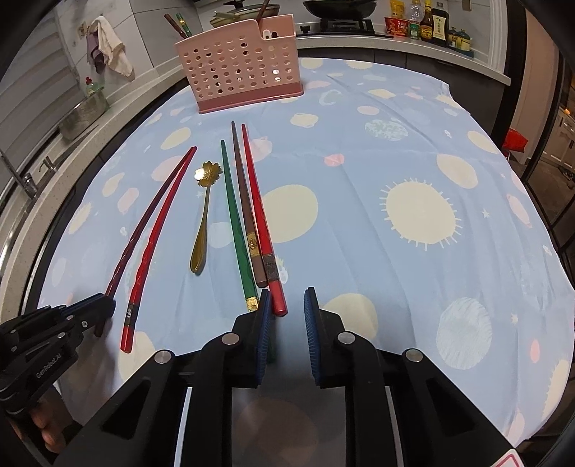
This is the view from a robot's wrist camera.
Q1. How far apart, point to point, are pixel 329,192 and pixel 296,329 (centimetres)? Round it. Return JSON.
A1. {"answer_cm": 11}

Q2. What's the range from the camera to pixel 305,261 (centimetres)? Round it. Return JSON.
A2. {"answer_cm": 14}

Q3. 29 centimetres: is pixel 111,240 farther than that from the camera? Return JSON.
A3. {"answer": false}

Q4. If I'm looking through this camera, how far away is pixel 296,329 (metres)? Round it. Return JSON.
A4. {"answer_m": 0.12}

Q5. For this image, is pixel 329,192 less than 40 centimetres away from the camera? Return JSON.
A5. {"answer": true}

